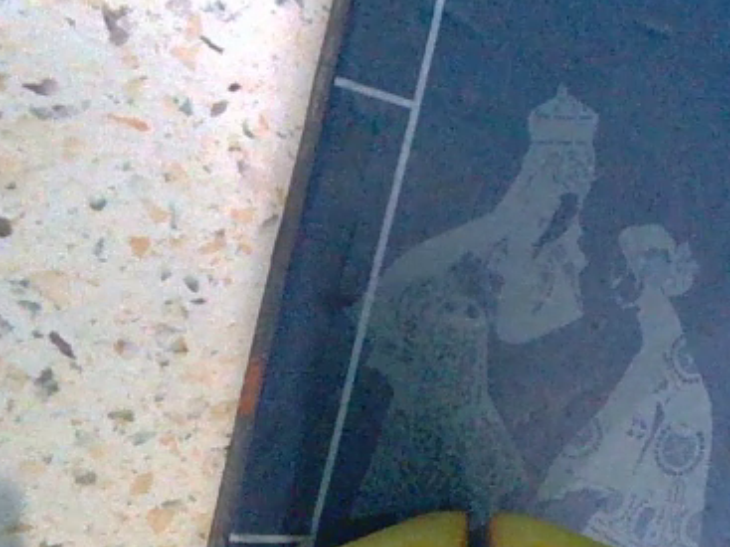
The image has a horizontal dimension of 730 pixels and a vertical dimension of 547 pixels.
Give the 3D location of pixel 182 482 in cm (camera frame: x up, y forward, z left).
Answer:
(-2.3, 9.0, 2.0)

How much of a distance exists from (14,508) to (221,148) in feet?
0.141

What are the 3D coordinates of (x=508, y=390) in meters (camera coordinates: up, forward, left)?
(-0.014, 0.091, -0.017)

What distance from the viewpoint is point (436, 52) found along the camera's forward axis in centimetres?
8.5

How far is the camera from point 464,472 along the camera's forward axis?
3.61 inches

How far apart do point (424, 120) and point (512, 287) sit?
0.022 meters

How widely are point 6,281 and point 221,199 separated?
0.022 m

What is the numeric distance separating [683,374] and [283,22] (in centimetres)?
6.5

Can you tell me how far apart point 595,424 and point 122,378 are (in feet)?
0.182

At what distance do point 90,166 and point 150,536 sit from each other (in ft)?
0.135

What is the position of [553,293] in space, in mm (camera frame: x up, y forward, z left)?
(-2, 91, -23)

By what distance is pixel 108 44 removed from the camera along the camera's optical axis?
0.266ft

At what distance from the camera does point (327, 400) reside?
87 millimetres

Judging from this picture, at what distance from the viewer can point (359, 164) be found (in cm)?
8.5

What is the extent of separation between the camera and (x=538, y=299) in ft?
0.297

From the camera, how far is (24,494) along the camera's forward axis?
8.5cm

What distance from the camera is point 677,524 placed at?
0.098 meters

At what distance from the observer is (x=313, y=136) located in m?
0.085
